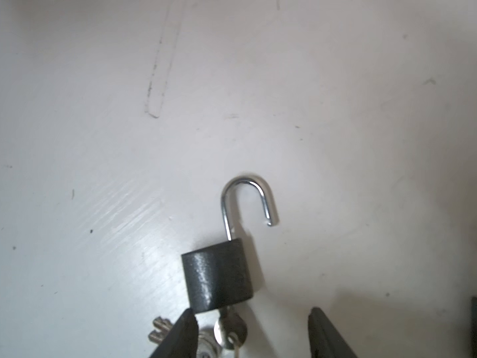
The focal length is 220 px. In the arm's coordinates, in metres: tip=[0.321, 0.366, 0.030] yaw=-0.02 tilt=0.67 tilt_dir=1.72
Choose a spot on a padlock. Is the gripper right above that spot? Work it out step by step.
Padlock: pixel (218, 275)
Where the gripper would land: (256, 305)
Error right in the image ≈ -0.017 m
Error up in the image ≈ 0.016 m
Image right, in the arm's axes = (cos(yaw), sin(yaw)) = (cos(-0.02), sin(-0.02)) = (1.000, -0.020)
Image up, in the arm's axes = (-sin(yaw), cos(yaw)) = (0.020, 1.000)
Move = error right × image right + error up × image up = -0.017 × (1.000, -0.020) + 0.016 × (0.020, 1.000) = (-0.017, 0.016) m
Target = tip + move = (0.321, 0.366) + (-0.017, 0.016) = (0.304, 0.382) m
Distance to move = √((-0.017)² + 0.016²) = 0.023 m
Lined up (within 0.02 m)? 0.023 ≥ 0.02, so no
